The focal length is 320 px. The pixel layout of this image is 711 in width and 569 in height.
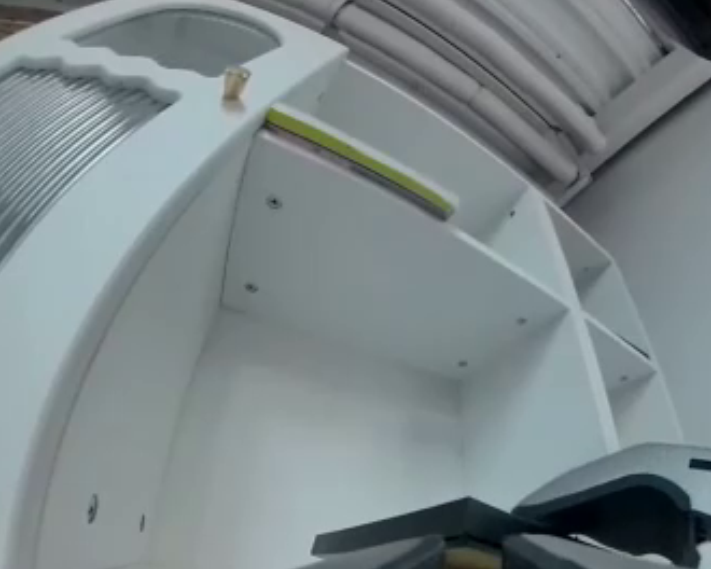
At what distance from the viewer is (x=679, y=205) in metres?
0.79

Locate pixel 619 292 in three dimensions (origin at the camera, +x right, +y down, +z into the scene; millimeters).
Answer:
(556, -19, 560)

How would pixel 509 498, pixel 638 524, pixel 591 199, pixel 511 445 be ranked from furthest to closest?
pixel 591 199, pixel 511 445, pixel 509 498, pixel 638 524

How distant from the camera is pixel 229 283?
0.41 meters

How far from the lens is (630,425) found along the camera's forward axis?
0.40 meters

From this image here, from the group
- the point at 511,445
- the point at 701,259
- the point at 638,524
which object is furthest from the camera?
the point at 701,259

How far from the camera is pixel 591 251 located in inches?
24.09

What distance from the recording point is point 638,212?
94.8cm

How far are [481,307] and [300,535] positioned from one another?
0.34 m

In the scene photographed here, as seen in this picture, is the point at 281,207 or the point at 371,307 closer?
the point at 281,207

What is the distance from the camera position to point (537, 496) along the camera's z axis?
120mm

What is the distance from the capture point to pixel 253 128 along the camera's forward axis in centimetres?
27.4

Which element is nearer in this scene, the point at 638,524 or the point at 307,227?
the point at 638,524

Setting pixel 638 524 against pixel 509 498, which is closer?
pixel 638 524

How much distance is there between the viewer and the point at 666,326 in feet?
2.18

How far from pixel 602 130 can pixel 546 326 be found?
1.35 m

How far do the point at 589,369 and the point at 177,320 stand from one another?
0.40m

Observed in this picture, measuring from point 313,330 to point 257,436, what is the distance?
157mm

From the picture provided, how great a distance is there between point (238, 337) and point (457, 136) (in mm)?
456

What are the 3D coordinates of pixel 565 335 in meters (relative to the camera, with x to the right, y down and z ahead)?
(0.251, 0.051, 0.338)

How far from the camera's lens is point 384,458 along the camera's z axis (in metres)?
0.39

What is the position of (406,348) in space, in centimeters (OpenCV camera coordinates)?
(7.0, 8.9, 46.3)

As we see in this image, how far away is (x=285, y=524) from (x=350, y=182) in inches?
13.71
